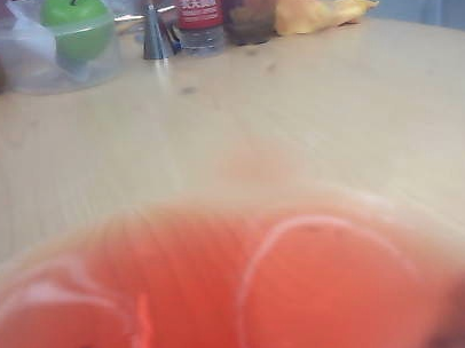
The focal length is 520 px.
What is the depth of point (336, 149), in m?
0.454
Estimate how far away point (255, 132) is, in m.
0.501
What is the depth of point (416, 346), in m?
0.253
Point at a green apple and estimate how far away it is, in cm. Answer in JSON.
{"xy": [65, 7], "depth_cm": 62.3}
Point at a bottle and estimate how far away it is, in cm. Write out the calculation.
Position in the image: (198, 1)
Endpoints: (177, 11), (222, 8)
Apparent size = √((222 − 177)² + (11 − 8)²) = 45 px
Actual size ≈ 6.1 cm
Depth = focal length × actual size / apparent size = 520 × 6.1 / 45 = 70.5 cm
